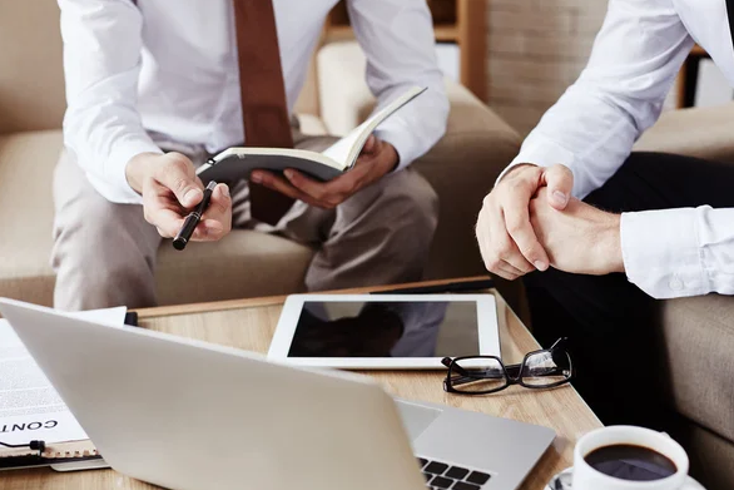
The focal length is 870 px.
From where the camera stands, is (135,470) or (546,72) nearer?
(135,470)

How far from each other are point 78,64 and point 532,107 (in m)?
1.76

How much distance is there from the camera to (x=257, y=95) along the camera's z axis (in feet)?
4.90

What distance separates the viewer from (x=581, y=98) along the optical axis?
4.21 ft

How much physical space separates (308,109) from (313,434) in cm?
163

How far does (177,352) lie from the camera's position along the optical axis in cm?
61

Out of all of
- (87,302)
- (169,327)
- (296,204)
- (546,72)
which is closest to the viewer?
(169,327)

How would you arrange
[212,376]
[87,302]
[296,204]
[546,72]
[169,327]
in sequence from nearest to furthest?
[212,376] → [169,327] → [87,302] → [296,204] → [546,72]

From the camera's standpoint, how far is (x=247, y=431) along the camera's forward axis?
64 centimetres

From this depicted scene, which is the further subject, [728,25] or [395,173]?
[395,173]

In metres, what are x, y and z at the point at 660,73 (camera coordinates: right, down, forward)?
(0.43, -0.25, 1.26)

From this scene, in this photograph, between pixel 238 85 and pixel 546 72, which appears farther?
pixel 546 72

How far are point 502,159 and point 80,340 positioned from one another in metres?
1.10

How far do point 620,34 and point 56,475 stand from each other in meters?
0.95

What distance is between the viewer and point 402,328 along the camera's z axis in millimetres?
1052

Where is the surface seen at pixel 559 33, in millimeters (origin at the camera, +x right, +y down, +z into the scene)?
(600, -660, 2706)

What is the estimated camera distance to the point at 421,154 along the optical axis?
5.04 feet

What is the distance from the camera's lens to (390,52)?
63.7 inches

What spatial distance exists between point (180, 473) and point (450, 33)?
7.46 ft

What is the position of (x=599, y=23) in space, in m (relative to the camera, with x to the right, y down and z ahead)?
(0.69, -0.66, 2.59)

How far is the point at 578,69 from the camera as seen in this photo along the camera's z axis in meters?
2.71

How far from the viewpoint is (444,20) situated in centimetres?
288

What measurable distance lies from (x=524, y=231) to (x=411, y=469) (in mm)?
467
